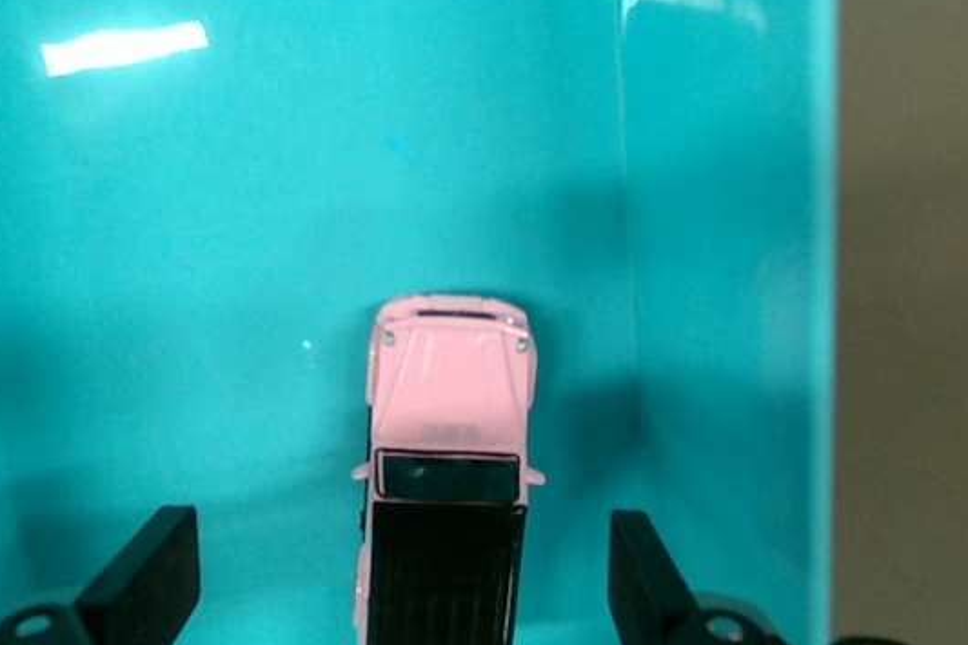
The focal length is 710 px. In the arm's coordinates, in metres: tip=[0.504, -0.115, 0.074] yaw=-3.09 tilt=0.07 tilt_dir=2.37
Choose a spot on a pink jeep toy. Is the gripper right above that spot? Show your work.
Pink jeep toy: at (445, 471)
Where the gripper would land: (410, 460)
Error right in the image ~ 0.010 m
Error up in the image ~ -0.003 m
Image right, in the arm's axes = (cos(yaw), sin(yaw)) = (cos(-3.09), sin(-3.09)) = (-0.999, -0.052)
Image up, in the arm's axes = (-sin(yaw), cos(yaw)) = (0.052, -0.999)
Move = error right * image right + error up * image up = 0.010 * (-0.999, -0.052) + (-0.003) * (0.052, -0.999) = (-0.010, 0.002) m
Goal = tip + move = (0.504, -0.115) + (-0.010, 0.002) = (0.494, -0.113) m
Length of the move = sqrt((-0.010)**2 + 0.002**2) = 0.010 m
Lined up (within 0.02 m)? 0.010 < 0.02, so yes
